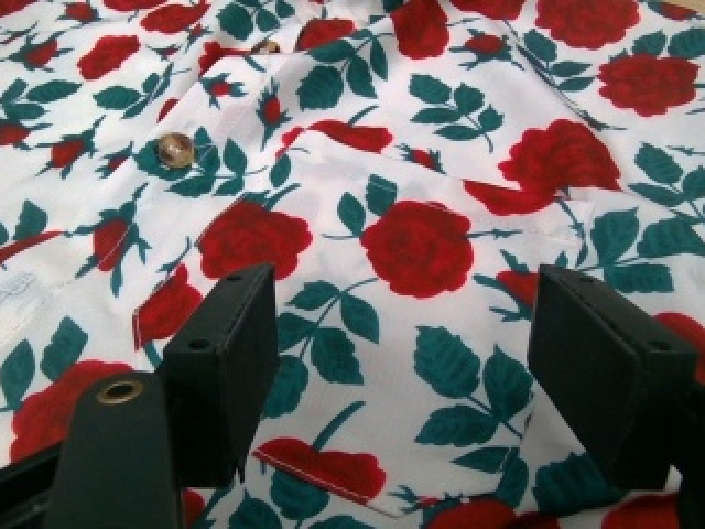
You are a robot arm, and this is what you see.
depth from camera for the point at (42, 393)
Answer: 6.4 centimetres
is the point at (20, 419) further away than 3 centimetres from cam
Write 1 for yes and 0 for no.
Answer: 1
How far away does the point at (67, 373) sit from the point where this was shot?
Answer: 6.5 centimetres
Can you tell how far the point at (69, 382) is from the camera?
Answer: 6.5 centimetres
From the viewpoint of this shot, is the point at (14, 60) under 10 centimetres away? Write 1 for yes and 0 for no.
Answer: 0
